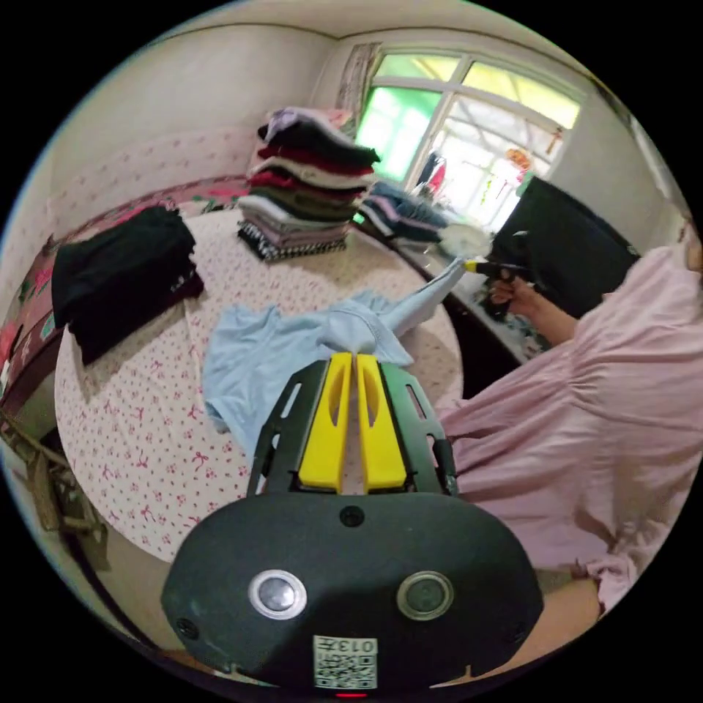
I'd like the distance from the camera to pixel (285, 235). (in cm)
50.1

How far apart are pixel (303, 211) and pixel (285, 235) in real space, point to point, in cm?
8.3

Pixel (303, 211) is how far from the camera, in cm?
46.8

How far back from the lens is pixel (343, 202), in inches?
21.4

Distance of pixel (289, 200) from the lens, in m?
0.424

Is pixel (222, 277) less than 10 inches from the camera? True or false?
false

